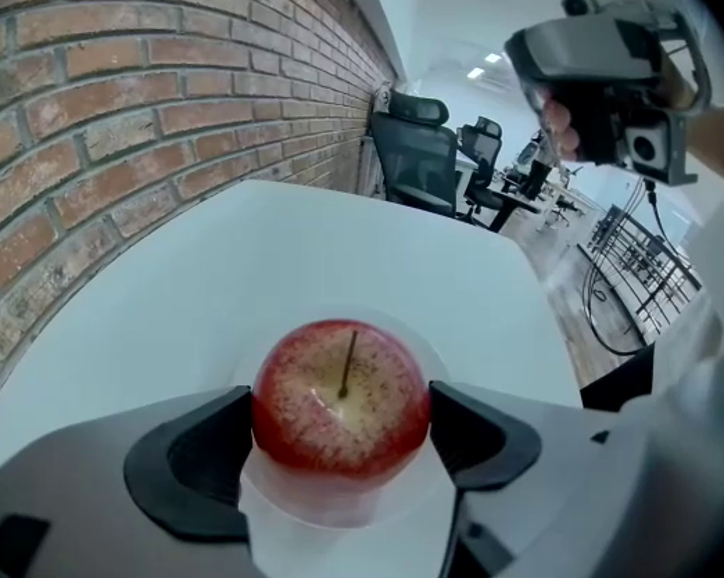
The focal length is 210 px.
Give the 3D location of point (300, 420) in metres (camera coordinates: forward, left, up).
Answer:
(0.072, 0.023, -0.052)

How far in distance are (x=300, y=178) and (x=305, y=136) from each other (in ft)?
0.477

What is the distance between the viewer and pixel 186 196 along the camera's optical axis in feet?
0.901

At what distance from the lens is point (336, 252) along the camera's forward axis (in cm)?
24.6

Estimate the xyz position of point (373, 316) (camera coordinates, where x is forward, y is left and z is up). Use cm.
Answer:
(18.7, -1.1, -2.5)

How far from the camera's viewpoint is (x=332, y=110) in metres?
0.708

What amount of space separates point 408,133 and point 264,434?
1.124 meters

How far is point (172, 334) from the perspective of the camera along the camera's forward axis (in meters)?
0.139

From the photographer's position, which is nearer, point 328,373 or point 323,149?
point 328,373

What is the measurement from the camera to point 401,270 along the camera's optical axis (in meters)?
0.239

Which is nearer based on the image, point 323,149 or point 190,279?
point 190,279

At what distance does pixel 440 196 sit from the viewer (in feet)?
3.223

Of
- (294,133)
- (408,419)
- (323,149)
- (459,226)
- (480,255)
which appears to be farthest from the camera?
(323,149)

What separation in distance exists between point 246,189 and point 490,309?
18.25 inches

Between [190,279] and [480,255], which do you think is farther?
[480,255]

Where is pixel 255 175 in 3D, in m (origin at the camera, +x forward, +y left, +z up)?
(0.437, 0.256, 0.283)

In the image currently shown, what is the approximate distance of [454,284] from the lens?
23.5 cm

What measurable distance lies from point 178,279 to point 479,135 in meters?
2.548

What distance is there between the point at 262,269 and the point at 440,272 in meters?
0.206

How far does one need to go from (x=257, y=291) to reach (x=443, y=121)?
1.191 m

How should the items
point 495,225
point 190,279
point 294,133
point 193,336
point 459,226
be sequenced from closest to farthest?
point 193,336, point 190,279, point 459,226, point 294,133, point 495,225

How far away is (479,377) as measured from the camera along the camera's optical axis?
6.20 inches

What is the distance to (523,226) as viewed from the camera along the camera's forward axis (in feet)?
7.954
